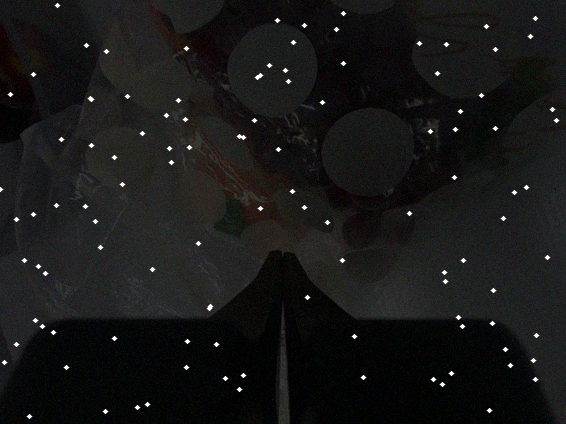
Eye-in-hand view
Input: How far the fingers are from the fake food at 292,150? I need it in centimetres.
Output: 5.0cm
